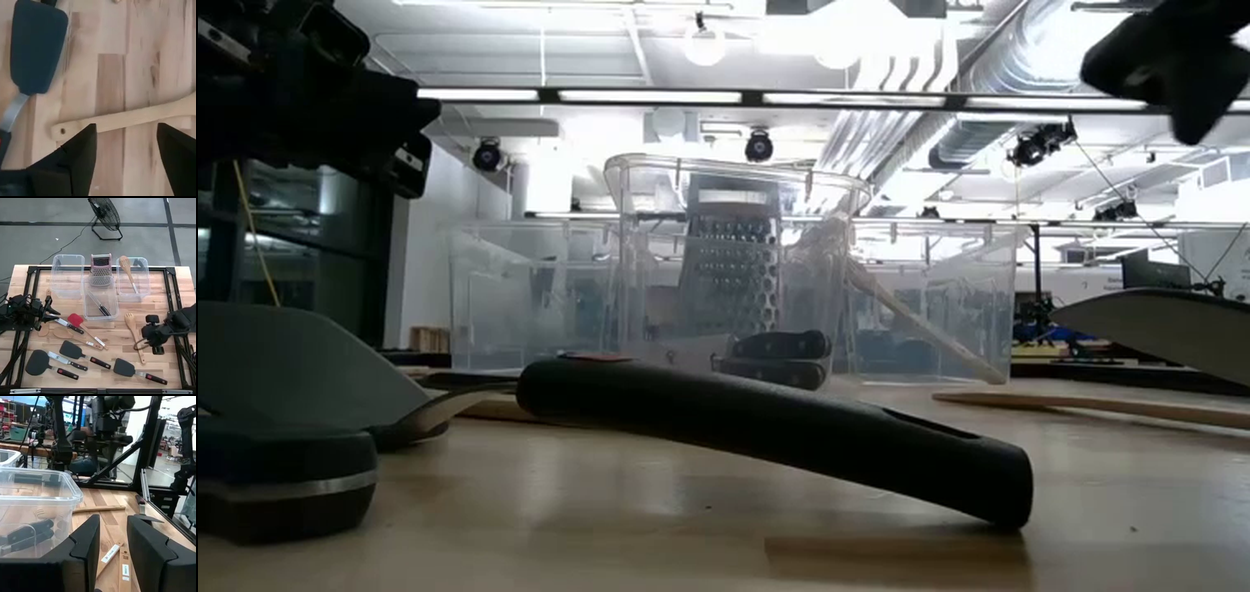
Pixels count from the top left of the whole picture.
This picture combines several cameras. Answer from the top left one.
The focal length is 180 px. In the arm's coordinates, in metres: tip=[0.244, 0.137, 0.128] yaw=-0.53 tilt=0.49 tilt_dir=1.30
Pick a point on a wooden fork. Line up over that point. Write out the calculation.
Wooden fork: pixel (164, 110)
Where the gripper would land: (133, 123)
Offset right in the picture ≈ 0.042 m
Offset up in the picture ≈ 0.016 m
Picture right, in the arm's axes = (cos(yaw), sin(yaw)) = (cos(-0.53), sin(-0.53)) = (0.863, -0.506)
Picture up, in the arm's axes = (-sin(yaw), cos(yaw)) = (0.506, 0.863)
Move = offset right × picture right + offset up × picture up = 0.042 × (0.863, -0.506) + 0.016 × (0.506, 0.863) = (0.044, -0.007) m
Target = tip + move = (0.244, 0.137) + (0.044, -0.007) = (0.288, 0.130) m
Length of the move = √(0.044² + (-0.007)²) = 0.045 m
Lined up before the move (within 0.02 m)? 0.045 ≥ 0.02, so no
